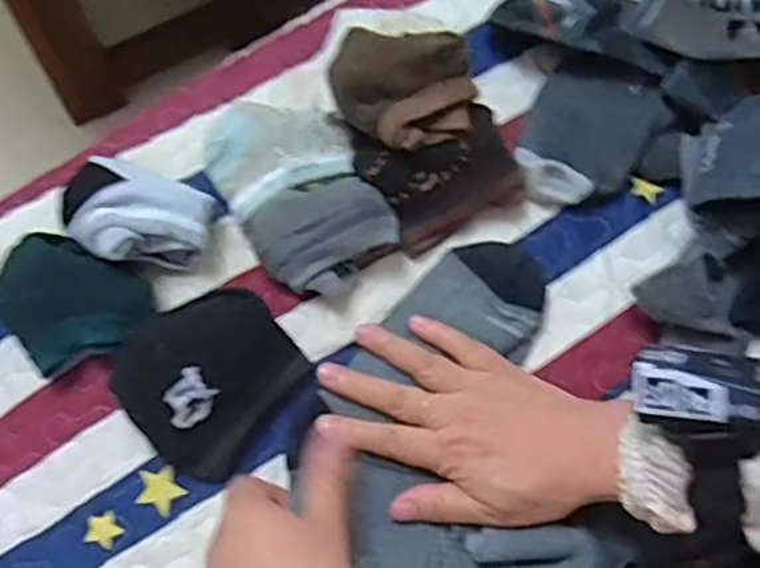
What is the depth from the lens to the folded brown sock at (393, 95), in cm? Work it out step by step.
Opposite edges: (330, 87), (476, 87)
True size across the line of sight ~ 8.4 cm
Apparent size = 476 - 330 = 146 px
Focal length ~ 760 px
Depth = focal length * true size / apparent size = 760 * 8.4 / 146 = 43.7 cm
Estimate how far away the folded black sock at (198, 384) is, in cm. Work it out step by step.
Opposite edges: (267, 305), (140, 432)
True size across the line of sight ~ 9.9 cm
Apparent size = sqrt((267 - 140)**2 + (432 - 305)**2) = 180 px
Depth = focal length * true size / apparent size = 760 * 9.9 / 180 = 41.8 cm
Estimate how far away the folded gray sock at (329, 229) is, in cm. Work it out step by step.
Opposite edges: (269, 276), (381, 194)
True size across the line of sight ~ 8.4 cm
Apparent size = sqrt((381 - 269)**2 + (276 - 194)**2) = 139 px
Depth = focal length * true size / apparent size = 760 * 8.4 / 139 = 45.9 cm
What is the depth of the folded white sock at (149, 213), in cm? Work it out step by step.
Opposite edges: (64, 190), (205, 244)
True size across the line of sight ~ 8.9 cm
Apparent size = sqrt((205 - 64)**2 + (244 - 190)**2) = 151 px
Depth = focal length * true size / apparent size = 760 * 8.9 / 151 = 44.8 cm
